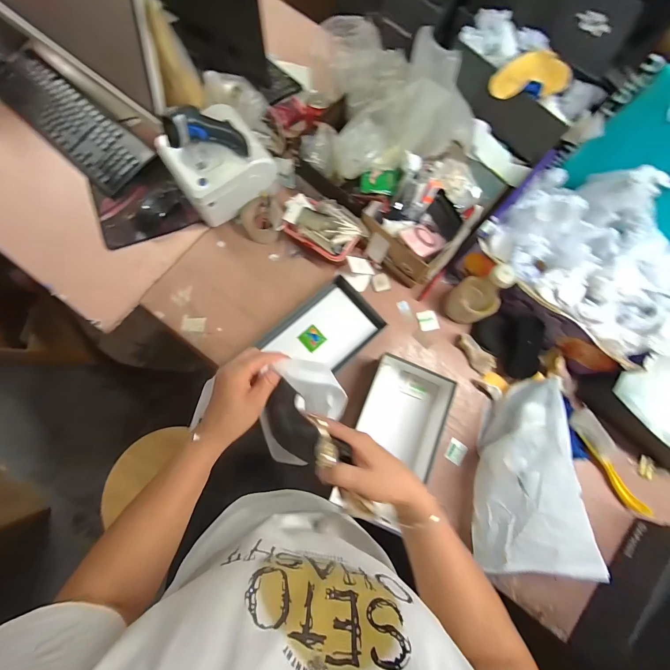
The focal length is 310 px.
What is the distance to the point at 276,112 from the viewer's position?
2.546ft

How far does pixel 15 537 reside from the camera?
1015 millimetres

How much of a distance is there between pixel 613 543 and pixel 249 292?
95.8 cm

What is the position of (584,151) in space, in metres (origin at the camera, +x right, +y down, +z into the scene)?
(0.504, -0.372, 0.623)

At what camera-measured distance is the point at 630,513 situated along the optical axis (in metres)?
0.656

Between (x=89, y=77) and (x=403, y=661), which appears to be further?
(x=89, y=77)

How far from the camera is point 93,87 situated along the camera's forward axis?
27.92 inches

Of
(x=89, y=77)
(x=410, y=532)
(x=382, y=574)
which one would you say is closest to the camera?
(x=382, y=574)

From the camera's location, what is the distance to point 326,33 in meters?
0.728

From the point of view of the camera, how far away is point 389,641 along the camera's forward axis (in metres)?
0.237

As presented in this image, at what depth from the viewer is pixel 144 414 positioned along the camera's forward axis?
45.92 inches

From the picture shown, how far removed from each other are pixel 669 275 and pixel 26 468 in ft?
6.418

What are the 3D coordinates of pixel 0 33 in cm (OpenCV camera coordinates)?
(-80.3, -72.4, 73.9)

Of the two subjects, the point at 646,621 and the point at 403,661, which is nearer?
the point at 403,661

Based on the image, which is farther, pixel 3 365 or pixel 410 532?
pixel 3 365

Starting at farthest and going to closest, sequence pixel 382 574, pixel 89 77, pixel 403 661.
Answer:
pixel 89 77 > pixel 382 574 > pixel 403 661

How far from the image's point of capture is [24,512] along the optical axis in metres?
1.058

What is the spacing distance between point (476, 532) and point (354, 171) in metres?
0.751

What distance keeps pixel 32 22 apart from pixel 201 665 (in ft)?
3.710

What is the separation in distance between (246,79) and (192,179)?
337 mm

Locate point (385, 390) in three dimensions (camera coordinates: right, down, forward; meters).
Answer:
(0.103, 0.114, 0.629)

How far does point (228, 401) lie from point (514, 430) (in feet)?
1.816

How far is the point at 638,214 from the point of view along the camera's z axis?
58.0 cm
